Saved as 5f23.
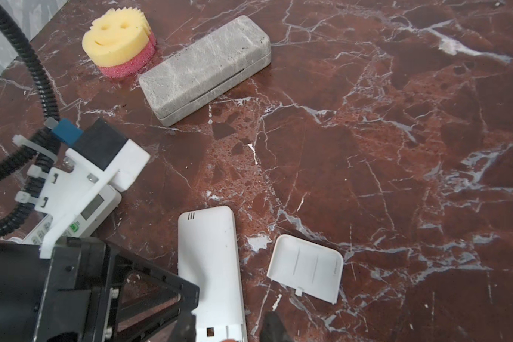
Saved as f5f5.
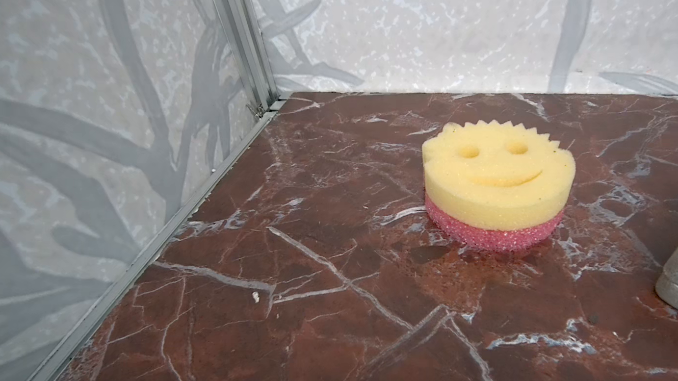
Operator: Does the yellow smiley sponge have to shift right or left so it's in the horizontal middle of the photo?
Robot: left
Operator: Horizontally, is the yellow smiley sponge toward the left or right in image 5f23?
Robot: left
